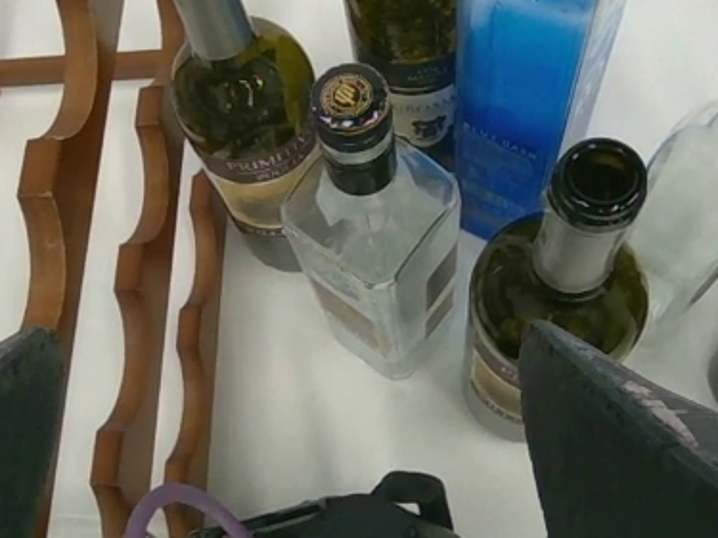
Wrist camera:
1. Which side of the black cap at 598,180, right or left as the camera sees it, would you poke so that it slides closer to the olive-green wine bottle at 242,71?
right
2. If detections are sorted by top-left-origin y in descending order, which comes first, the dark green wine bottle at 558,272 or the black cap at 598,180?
the dark green wine bottle
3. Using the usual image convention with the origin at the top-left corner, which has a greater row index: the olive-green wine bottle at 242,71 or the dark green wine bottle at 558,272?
the dark green wine bottle
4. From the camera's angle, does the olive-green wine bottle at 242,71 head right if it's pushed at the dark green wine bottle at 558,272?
yes
